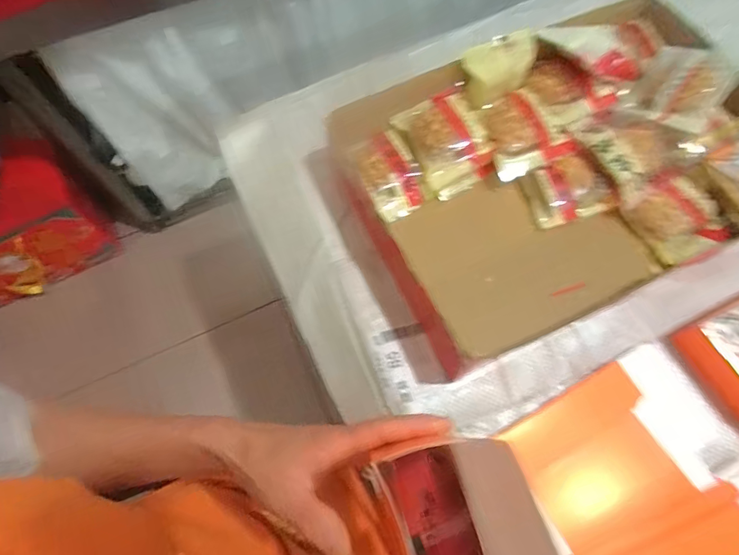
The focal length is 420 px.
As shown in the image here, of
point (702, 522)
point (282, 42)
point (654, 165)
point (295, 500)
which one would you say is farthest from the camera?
point (282, 42)

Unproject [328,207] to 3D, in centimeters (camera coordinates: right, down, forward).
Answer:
(-5.2, -8.9, 54.2)

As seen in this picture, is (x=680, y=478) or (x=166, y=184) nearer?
(x=680, y=478)

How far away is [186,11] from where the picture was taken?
838 millimetres

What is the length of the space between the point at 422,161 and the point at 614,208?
235 millimetres

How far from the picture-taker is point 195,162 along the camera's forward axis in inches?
44.11

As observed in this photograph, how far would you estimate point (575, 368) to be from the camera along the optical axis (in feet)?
1.458

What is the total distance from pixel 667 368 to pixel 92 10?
1020mm

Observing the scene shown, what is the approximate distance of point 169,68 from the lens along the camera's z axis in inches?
36.29

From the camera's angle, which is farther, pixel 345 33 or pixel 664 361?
pixel 345 33

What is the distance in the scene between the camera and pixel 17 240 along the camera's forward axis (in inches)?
43.17

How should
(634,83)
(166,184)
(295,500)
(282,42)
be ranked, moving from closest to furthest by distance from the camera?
(295,500)
(634,83)
(282,42)
(166,184)

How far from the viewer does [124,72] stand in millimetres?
883

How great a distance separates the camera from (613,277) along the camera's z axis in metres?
0.480

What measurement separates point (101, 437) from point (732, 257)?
2.162 feet

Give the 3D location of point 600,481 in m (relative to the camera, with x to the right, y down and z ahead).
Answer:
(0.213, 0.188, 0.392)

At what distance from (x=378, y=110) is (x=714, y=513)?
52.7cm

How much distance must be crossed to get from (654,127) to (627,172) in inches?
2.73

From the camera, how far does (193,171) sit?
1132mm

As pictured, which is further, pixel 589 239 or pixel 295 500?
pixel 589 239

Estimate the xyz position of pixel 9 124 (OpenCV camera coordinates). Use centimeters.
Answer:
(-98.9, -42.1, 116.5)

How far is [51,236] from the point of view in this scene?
1.134 meters

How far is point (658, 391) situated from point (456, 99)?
0.394 metres
